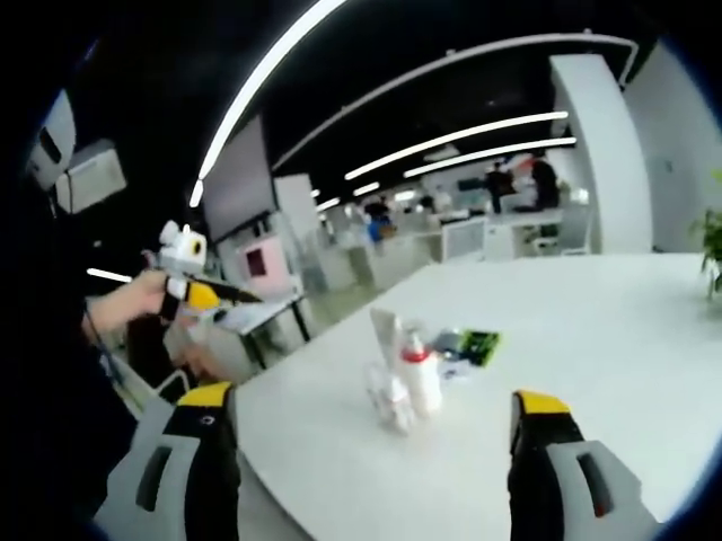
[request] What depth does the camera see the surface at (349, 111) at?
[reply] Looks like 2.59 m.
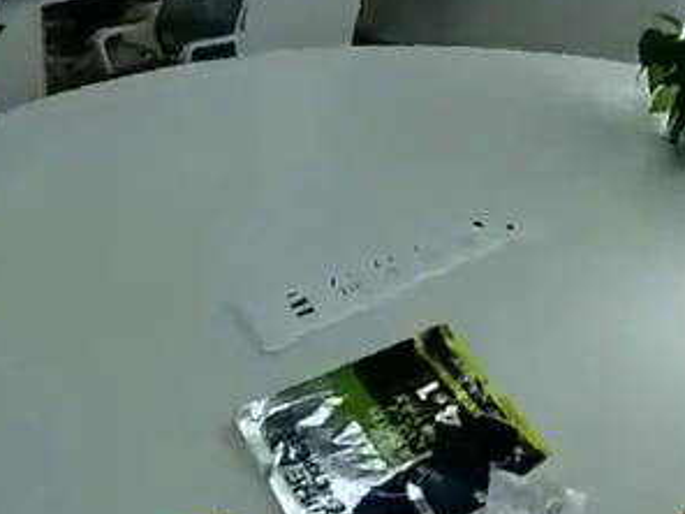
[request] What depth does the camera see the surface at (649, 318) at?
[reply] Looks like 0.37 m.
